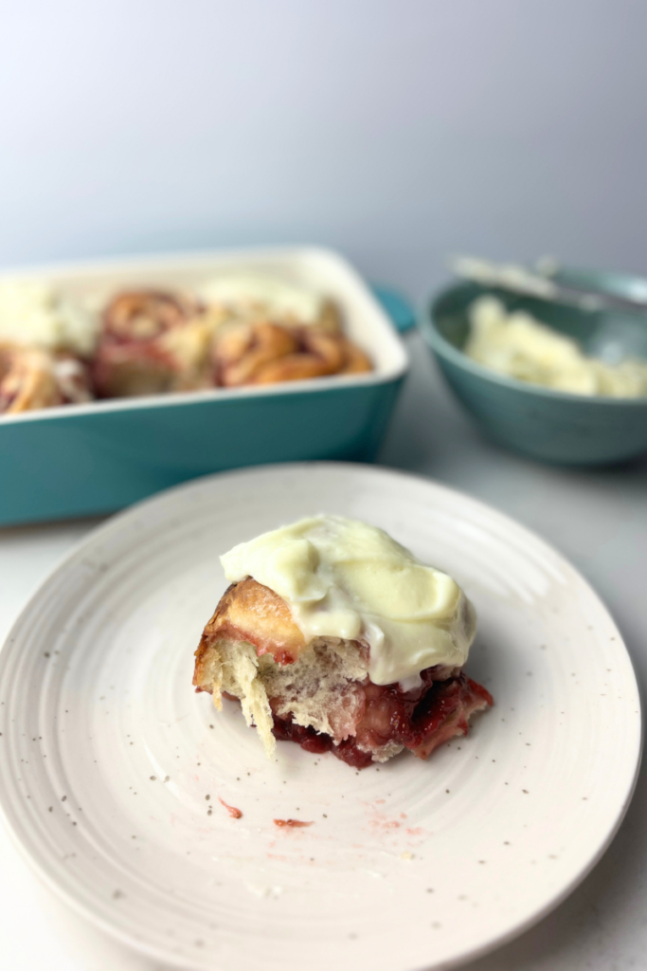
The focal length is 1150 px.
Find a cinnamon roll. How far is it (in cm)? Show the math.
Position in the image: (283, 354)
Edge pixels: (213, 356), (363, 354)
Size in pixels = sqrt((363 - 213)**2 + (356 - 354)**2) = 150 px
Actual size ~ 6.9 cm
Depth = focal length * actual size / size in pixels = 1150 * 6.9 / 150 = 52.9 cm
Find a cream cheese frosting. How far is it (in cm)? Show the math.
Position in the image: (362, 594)
Edge pixels: (242, 542), (469, 646)
Size in pixels = sqrt((469 - 242)**2 + (646 - 542)**2) = 250 px
Actual size ~ 8.4 cm
Depth = focal length * actual size / size in pixels = 1150 * 8.4 / 250 = 38.6 cm
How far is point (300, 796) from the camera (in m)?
0.380
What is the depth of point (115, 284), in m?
0.597
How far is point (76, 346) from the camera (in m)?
0.540
